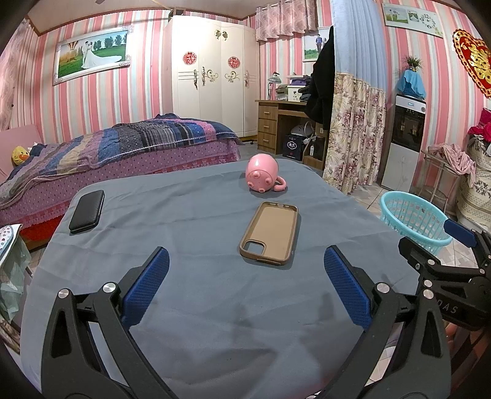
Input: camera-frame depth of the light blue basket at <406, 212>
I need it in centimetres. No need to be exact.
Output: 44 cm
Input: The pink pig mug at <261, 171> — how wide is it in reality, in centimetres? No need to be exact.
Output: 8 cm
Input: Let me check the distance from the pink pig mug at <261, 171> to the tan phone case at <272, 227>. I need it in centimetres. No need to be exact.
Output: 15 cm
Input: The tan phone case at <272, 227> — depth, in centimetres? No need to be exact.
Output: 32 cm
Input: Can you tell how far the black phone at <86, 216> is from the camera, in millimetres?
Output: 306 mm
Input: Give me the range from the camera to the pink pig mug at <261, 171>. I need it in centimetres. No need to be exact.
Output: 42 cm
